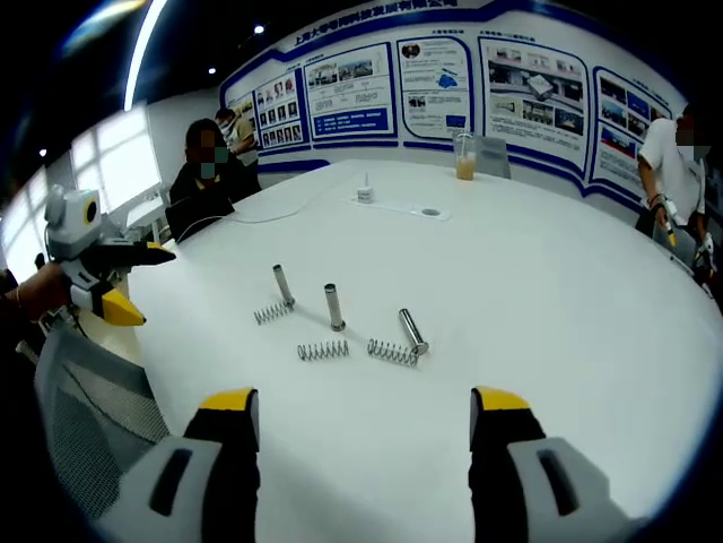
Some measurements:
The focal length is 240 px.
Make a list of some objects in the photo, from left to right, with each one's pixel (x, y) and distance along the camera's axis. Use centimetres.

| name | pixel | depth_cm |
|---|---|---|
| metal spring | [271, 312] | 29.1 |
| metal pin | [288, 299] | 29.5 |
| metal spring | [334, 348] | 23.8 |
| metal pin | [338, 324] | 25.9 |
| small white bottle | [365, 194] | 55.8 |
| metal spring | [388, 351] | 23.2 |
| metal pin | [420, 346] | 22.1 |
| plastic cup | [464, 141] | 67.3 |
| gray mesh chair | [491, 155] | 137.1 |

